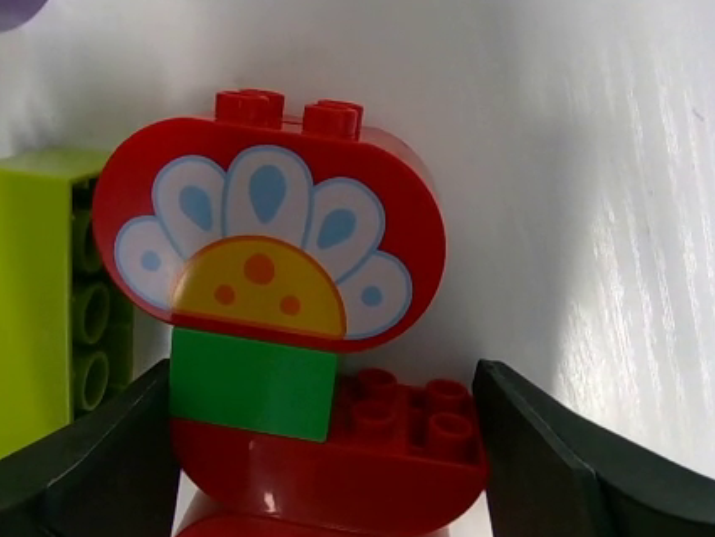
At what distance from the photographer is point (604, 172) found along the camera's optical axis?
13.9 centimetres

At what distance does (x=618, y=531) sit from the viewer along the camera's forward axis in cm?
7.3

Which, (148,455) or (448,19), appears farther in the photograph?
(448,19)

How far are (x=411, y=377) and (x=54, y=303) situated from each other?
0.259 feet

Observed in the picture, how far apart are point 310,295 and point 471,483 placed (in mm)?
47

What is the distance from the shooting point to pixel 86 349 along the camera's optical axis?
0.138m

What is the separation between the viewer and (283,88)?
0.455 ft

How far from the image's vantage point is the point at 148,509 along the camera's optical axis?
0.112 m

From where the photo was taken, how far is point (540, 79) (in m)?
0.135

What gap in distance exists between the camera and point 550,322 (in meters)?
0.149

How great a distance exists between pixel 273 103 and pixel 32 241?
51 mm

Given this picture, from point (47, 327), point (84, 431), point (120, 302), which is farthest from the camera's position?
point (120, 302)

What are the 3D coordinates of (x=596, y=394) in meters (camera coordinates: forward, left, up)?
(0.153, -0.055, -0.029)

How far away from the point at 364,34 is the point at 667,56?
60 mm

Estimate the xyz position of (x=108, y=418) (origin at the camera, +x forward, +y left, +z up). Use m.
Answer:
(0.105, 0.040, -0.024)

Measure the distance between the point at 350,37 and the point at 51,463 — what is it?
9.6cm

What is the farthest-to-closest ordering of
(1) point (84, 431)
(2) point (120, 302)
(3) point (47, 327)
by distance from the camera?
(2) point (120, 302) > (3) point (47, 327) > (1) point (84, 431)

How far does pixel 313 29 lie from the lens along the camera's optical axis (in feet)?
0.443

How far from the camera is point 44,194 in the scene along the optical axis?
0.385 ft

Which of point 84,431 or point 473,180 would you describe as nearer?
point 84,431

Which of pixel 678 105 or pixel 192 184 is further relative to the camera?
pixel 678 105

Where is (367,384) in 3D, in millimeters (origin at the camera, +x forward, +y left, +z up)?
(141, -2, -25)
